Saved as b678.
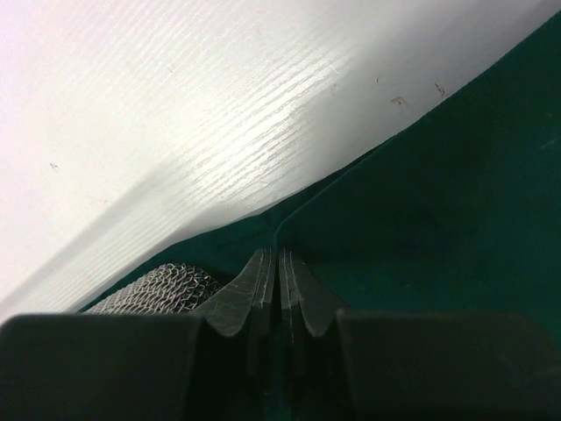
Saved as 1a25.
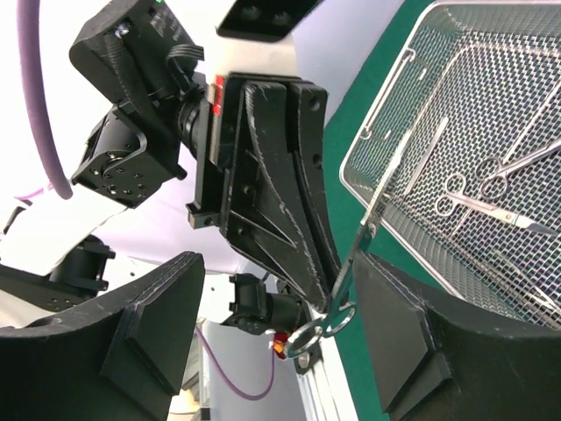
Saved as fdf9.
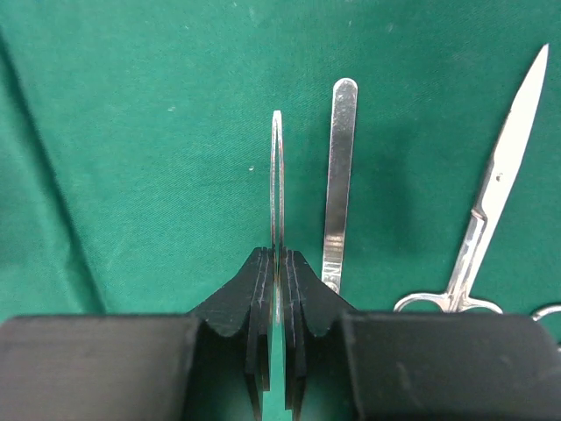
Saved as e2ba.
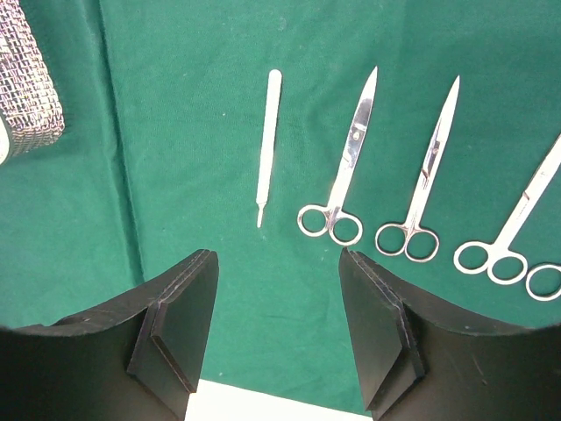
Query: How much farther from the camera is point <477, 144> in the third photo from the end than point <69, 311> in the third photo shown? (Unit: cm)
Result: 19.4
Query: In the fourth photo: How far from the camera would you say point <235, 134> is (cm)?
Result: 26.5
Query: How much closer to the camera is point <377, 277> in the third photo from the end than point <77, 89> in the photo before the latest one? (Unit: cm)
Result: 2.8
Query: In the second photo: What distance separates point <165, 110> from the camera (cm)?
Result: 24.5
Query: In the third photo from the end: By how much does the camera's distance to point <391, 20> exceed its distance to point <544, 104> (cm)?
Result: 26.3
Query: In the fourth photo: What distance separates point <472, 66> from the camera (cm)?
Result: 21.2
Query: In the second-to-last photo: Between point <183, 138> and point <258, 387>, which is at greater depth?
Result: point <183, 138>
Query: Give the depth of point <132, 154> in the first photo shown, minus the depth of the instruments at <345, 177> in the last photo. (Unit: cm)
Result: -8.9
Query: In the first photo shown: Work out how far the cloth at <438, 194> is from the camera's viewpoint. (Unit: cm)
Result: 13.5
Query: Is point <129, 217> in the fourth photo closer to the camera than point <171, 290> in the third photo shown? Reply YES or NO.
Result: NO.
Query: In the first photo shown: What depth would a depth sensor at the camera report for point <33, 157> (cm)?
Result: 18.3
